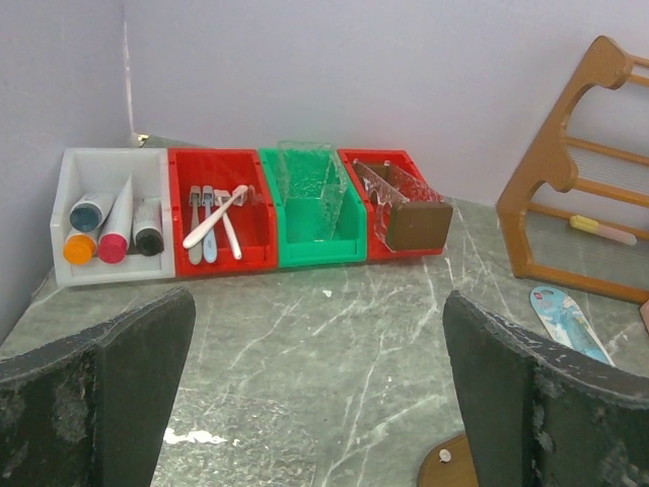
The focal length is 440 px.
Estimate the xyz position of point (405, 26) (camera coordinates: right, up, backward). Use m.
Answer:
(0.113, 0.301, -0.605)

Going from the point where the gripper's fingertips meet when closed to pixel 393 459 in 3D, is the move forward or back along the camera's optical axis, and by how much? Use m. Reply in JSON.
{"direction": "forward", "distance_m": 0.281}

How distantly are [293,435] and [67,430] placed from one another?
0.380 m

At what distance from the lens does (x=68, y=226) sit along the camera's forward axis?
1.563 feet

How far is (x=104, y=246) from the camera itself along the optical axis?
465 millimetres

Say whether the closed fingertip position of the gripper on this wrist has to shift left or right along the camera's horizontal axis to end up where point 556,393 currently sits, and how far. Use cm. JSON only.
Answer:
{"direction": "right", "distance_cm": 4.2}

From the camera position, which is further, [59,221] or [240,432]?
[59,221]

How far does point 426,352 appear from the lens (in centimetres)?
52.9

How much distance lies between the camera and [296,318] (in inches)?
20.81

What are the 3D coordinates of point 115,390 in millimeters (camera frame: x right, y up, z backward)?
(-46, -32, -97)

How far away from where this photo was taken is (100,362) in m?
0.091

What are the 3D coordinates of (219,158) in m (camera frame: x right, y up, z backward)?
(-0.146, 0.118, -0.616)

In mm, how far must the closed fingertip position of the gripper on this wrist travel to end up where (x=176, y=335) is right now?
46

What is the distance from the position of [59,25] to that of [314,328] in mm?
445

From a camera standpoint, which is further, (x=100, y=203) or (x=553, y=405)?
(x=100, y=203)

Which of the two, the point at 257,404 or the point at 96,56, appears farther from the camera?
the point at 96,56

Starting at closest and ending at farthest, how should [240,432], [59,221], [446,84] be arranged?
1. [240,432]
2. [59,221]
3. [446,84]

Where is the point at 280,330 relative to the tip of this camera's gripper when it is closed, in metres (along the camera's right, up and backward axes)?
(-0.049, -0.083, -0.364)

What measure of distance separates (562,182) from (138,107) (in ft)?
2.159

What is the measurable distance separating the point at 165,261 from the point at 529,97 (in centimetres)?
56.9

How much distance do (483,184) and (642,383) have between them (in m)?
0.734

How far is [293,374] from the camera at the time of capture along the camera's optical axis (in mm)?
475

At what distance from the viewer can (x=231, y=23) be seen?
62.4cm

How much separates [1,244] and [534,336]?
523 mm

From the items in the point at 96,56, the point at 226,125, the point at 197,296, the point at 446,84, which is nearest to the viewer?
the point at 197,296

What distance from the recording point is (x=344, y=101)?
68.4cm

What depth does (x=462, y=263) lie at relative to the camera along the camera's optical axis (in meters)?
0.660
